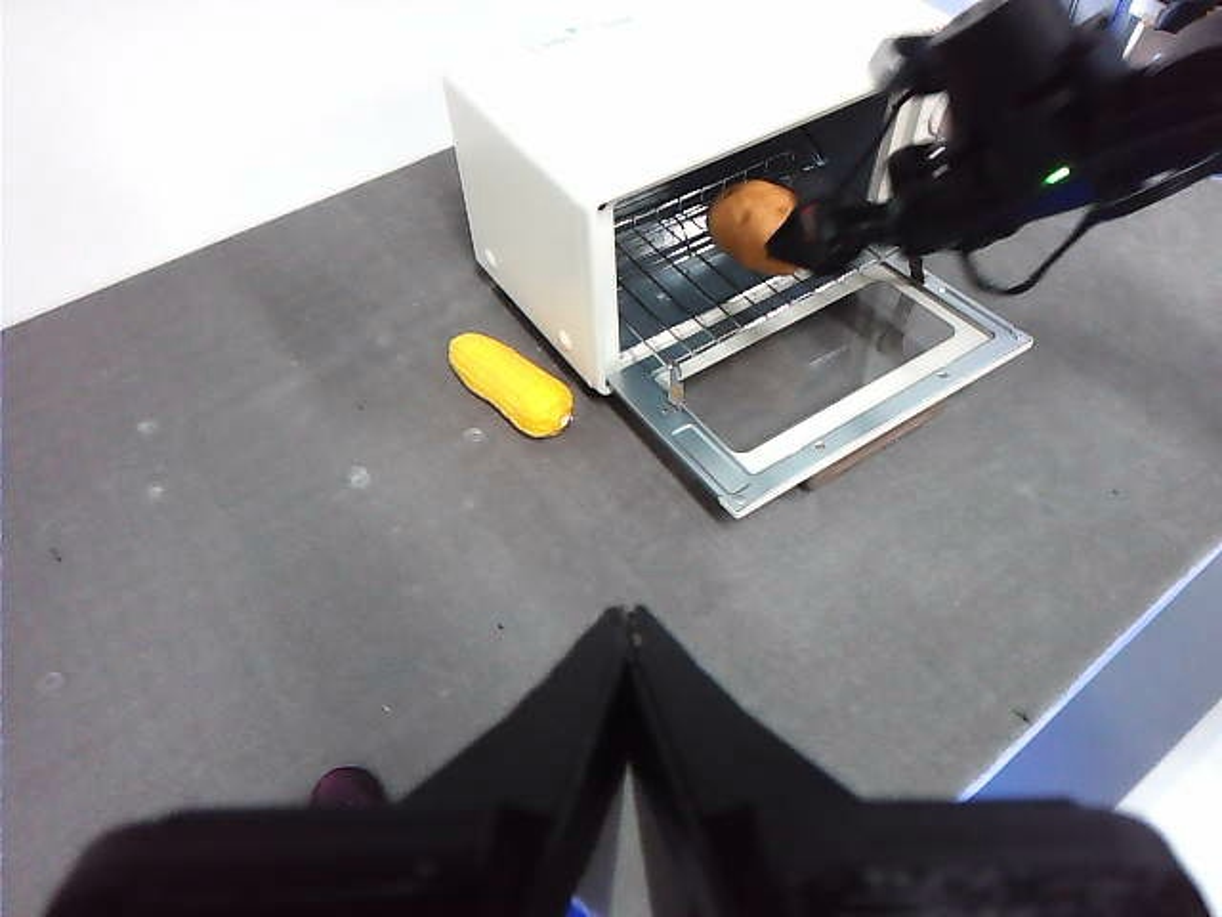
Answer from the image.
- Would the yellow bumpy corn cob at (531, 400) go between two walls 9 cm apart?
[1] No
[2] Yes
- 2
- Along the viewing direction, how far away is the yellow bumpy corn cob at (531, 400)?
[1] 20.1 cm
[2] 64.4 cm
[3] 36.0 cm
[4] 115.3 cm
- 2
